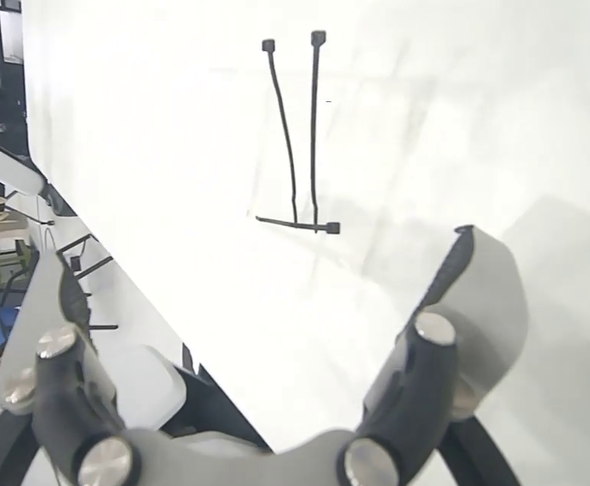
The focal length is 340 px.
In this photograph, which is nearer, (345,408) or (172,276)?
(345,408)

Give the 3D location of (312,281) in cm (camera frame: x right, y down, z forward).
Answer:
(1.0, 2.2, 20.8)

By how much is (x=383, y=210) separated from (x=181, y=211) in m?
0.200

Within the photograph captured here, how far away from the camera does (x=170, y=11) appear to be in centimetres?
25.3

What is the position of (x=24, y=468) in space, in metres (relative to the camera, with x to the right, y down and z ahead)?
(-0.062, 0.051, 0.076)

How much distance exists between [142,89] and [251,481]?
0.343 metres

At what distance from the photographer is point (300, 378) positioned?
0.225 metres

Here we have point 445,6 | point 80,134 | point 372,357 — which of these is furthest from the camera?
point 80,134

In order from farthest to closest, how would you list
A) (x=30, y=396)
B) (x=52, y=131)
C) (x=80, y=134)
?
(x=52, y=131) > (x=80, y=134) > (x=30, y=396)

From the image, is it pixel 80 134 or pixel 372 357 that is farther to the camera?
pixel 80 134

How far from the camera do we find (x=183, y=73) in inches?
10.23

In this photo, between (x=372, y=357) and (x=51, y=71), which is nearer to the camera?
(x=372, y=357)

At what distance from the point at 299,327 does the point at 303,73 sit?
0.151m

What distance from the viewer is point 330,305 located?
7.91 inches

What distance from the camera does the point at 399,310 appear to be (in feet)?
0.562

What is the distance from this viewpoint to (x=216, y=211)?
0.872 feet

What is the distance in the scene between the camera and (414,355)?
3.04 inches

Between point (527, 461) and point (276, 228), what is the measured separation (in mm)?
161

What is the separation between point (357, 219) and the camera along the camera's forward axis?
7.09 inches

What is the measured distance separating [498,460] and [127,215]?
400 mm

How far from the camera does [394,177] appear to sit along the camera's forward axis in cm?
16.2

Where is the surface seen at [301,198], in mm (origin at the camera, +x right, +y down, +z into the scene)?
(3, -27, 203)

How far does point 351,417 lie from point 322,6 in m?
0.223
